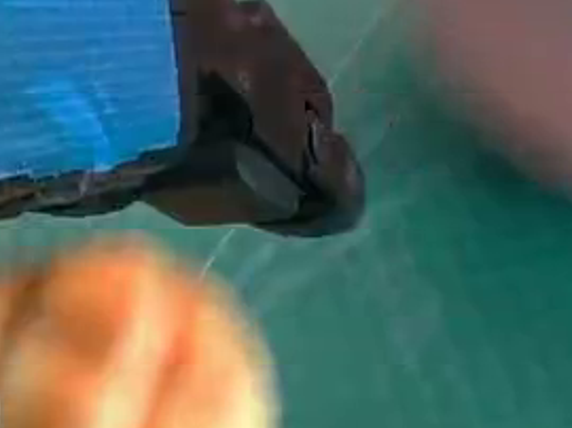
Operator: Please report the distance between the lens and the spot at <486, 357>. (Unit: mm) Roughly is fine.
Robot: Around 221 millimetres
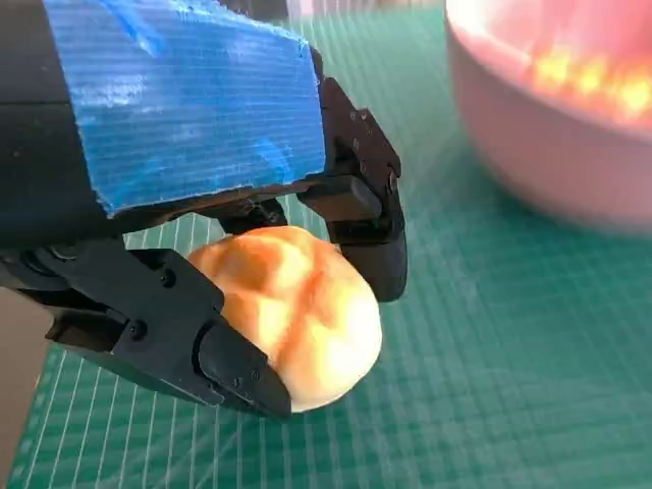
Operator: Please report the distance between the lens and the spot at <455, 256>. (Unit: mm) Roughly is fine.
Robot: Around 209 millimetres
